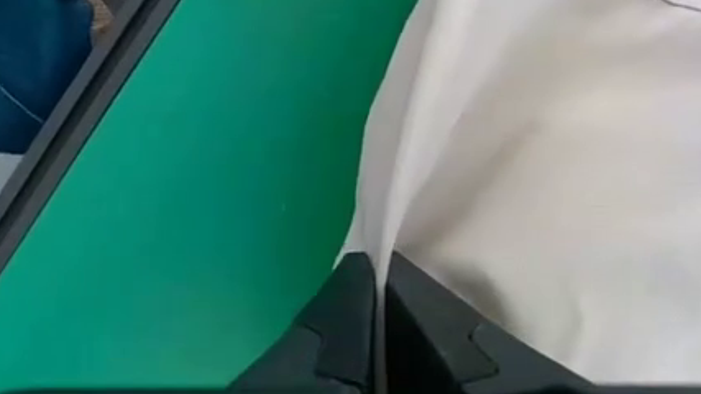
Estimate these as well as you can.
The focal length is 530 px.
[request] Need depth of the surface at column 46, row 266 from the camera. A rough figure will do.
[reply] 24 cm
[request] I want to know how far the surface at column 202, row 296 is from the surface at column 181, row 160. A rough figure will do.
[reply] 7 cm
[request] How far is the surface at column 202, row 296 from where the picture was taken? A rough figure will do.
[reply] 25 cm
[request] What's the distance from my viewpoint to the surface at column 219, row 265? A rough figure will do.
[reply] 25 cm
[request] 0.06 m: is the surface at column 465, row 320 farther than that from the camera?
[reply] Yes
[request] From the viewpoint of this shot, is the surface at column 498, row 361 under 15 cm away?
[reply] Yes
